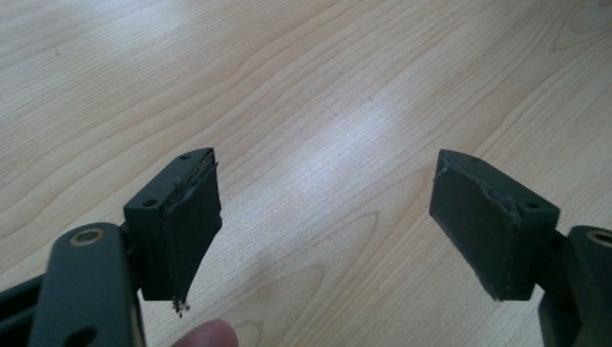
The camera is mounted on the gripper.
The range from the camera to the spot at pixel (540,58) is 8.3 in.
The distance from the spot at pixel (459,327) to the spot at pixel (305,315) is 2.8 in.
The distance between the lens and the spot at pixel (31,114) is 7.1 in.
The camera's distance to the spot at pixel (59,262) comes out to 2.5 in.
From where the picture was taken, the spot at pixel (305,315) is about 5.6 in away.
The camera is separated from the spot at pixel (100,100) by 7.3 in.
